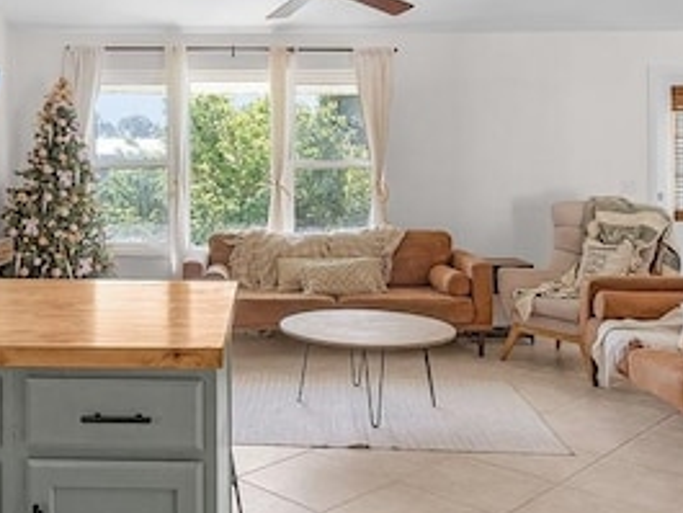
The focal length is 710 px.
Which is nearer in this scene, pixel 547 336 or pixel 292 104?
pixel 547 336

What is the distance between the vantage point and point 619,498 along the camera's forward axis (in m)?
3.23

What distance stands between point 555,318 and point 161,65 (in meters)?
3.72

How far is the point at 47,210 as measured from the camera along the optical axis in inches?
201

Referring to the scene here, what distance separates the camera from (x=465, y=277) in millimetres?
5525

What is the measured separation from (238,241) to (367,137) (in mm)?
1470

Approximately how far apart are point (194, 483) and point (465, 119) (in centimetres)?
544

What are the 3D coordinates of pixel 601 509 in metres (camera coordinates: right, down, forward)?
(0.98, 0.97, 3.11)

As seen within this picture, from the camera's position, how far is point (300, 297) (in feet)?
17.4

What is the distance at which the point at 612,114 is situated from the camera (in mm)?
6497

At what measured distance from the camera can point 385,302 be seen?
17.7 ft

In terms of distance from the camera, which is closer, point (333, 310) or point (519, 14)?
point (333, 310)

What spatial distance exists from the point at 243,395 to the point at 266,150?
8.60 feet

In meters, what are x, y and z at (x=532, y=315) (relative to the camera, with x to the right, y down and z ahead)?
(1.26, 0.38, 5.28)

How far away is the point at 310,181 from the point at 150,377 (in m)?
5.06

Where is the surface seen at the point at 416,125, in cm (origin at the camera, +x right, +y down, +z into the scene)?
(61, -117, 634)

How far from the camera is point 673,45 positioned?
6495 mm

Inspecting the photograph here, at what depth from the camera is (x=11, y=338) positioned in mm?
1337

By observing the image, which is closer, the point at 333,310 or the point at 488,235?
the point at 333,310

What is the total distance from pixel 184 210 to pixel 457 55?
8.99 feet

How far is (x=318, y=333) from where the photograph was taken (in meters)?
3.97
